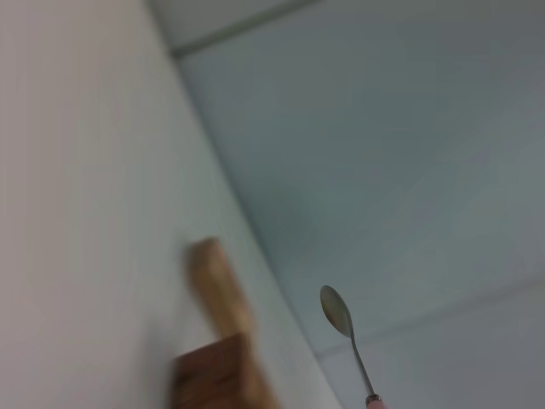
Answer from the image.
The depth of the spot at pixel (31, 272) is 13.4 cm.
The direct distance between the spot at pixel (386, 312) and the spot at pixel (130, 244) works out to 44.7 cm.
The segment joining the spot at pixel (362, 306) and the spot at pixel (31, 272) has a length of 49.0 cm.
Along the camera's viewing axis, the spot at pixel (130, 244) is 20.3 cm out.
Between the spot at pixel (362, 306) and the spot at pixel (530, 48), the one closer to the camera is the spot at pixel (530, 48).
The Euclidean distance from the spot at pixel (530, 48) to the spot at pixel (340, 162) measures 18.4 cm.
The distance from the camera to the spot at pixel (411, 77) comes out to 44.5 cm.
